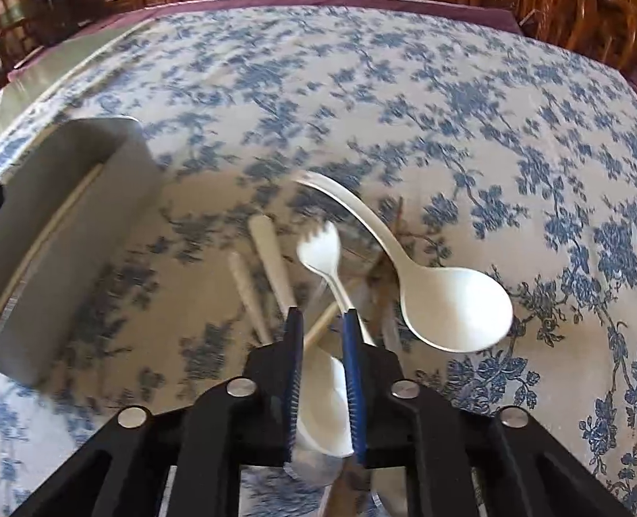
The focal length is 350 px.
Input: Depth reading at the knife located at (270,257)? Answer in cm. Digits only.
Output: 21.0
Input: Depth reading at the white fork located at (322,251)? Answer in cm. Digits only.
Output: 19.4
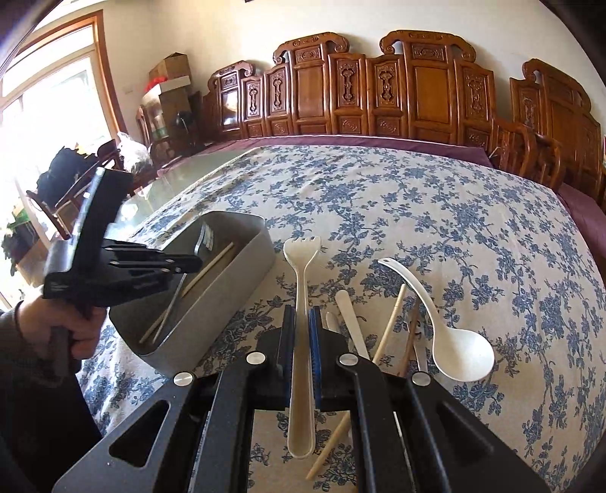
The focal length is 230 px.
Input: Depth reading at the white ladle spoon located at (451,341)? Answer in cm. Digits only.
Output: 16.6
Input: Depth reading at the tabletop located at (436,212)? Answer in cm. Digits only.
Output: 31.8
